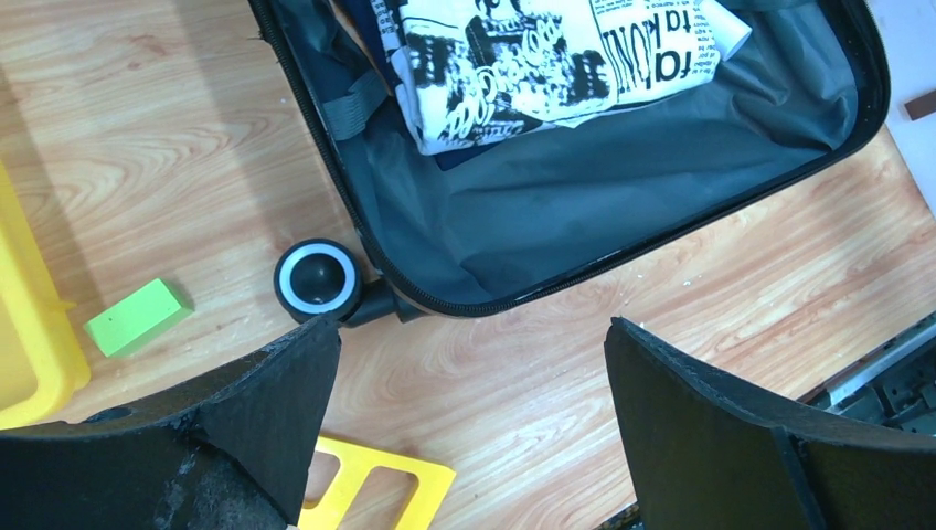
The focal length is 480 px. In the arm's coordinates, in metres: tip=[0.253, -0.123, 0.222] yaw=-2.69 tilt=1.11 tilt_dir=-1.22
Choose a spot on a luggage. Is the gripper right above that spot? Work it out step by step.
Luggage: at (489, 232)
Where the gripper would land: (413, 350)
Offset right in the picture ≈ 0.049 m
Offset up in the picture ≈ 0.085 m
Picture right, in the arm's axes = (cos(yaw), sin(yaw)) = (cos(-2.69), sin(-2.69)) = (-0.900, -0.436)
Picture up, in the arm's axes = (-sin(yaw), cos(yaw)) = (0.436, -0.900)
Move = offset right × picture right + offset up × picture up = 0.049 × (-0.900, -0.436) + 0.085 × (0.436, -0.900) = (-0.007, -0.098) m
Goal = tip + move = (0.253, -0.123) + (-0.007, -0.098) = (0.246, -0.221) m
Length of the move = √((-0.007)² + (-0.098)²) = 0.098 m
Lined up (within 0.02 m)? 0.098 ≥ 0.02, so no
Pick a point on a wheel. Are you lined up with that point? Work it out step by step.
Wheel: at (317, 276)
Where the gripper would land: (413, 350)
Offset right in the picture ≈ -0.067 m
Offset up in the picture ≈ 0.043 m
Picture right, in the arm's axes = (cos(yaw), sin(yaw)) = (cos(-2.69), sin(-2.69)) = (-0.900, -0.436)
Picture up, in the arm's axes = (-sin(yaw), cos(yaw)) = (0.436, -0.900)
Move = offset right × picture right + offset up × picture up = -0.067 × (-0.900, -0.436) + 0.043 × (0.436, -0.900) = (0.079, -0.009) m
Goal = tip + move = (0.253, -0.123) + (0.079, -0.009) = (0.332, -0.132) m
Length of the move = √(0.079² + (-0.009)²) = 0.080 m
Lined up (within 0.02 m)? 0.080 ≥ 0.02, so no
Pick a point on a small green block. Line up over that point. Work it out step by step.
Small green block: at (150, 309)
Where the gripper would land: (413, 350)
Offset right in the picture ≈ -0.167 m
Offset up in the picture ≈ 0.021 m
Picture right, in the arm's axes = (cos(yaw), sin(yaw)) = (cos(-2.69), sin(-2.69)) = (-0.900, -0.436)
Picture up, in the arm's axes = (-sin(yaw), cos(yaw)) = (0.436, -0.900)
Move = offset right × picture right + offset up × picture up = -0.167 × (-0.900, -0.436) + 0.021 × (0.436, -0.900) = (0.159, 0.054) m
Goal = tip + move = (0.253, -0.123) + (0.159, 0.054) = (0.412, -0.069) m
Length of the move = √(0.159² + 0.054²) = 0.168 m
Already lined up (within 0.02 m)? 0.168 ≥ 0.02, so no
